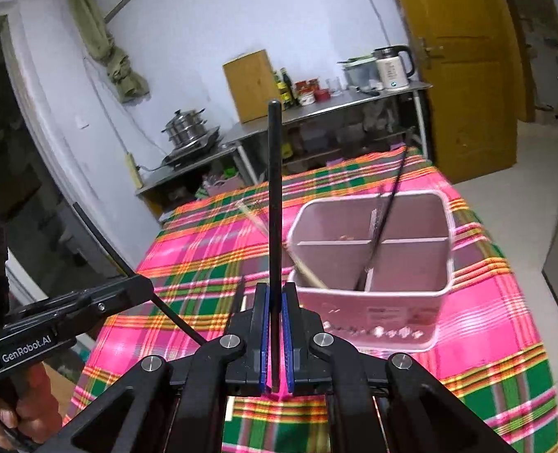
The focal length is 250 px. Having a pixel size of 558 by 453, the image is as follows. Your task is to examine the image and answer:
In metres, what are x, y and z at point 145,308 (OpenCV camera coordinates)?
(-0.269, 0.167, 0.444)

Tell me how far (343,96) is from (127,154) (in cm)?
133.1

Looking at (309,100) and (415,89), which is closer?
(415,89)

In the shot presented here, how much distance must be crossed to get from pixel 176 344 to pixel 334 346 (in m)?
0.36

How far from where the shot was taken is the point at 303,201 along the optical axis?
54.6cm

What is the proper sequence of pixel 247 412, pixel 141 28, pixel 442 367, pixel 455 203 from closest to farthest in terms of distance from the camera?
pixel 442 367
pixel 247 412
pixel 455 203
pixel 141 28

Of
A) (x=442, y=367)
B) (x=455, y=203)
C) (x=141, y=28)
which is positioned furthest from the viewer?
(x=141, y=28)

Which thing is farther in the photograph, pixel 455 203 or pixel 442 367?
pixel 455 203

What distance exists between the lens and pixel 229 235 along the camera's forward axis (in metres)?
0.54

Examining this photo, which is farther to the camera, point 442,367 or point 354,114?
point 354,114

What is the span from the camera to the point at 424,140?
1.20 m

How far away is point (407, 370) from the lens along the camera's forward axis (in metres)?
0.06

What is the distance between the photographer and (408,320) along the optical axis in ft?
0.64

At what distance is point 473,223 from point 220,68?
1.66 m

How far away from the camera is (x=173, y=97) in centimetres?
151.6

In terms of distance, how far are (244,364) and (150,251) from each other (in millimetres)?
661

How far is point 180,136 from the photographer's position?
4.494 feet

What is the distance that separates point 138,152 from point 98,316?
5.537ft

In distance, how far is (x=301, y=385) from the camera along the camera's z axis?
6.5 cm

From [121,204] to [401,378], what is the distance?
5.192 ft

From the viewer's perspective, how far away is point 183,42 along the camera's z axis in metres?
1.28

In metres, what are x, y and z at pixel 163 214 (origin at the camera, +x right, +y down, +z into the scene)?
(-0.786, -0.085, 1.604)

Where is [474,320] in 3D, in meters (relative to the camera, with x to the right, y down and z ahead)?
(0.220, 0.104, 0.207)
